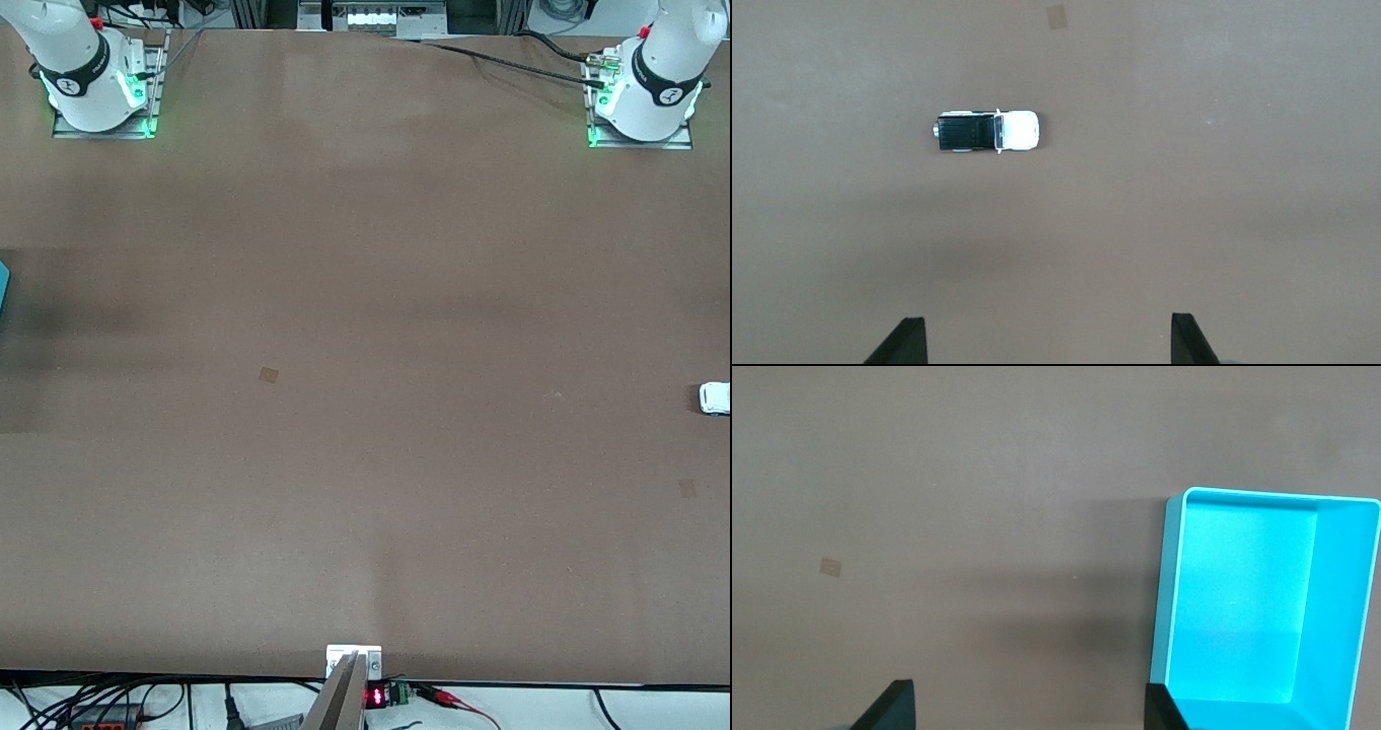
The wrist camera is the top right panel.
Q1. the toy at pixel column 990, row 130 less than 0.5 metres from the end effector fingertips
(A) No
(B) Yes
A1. B

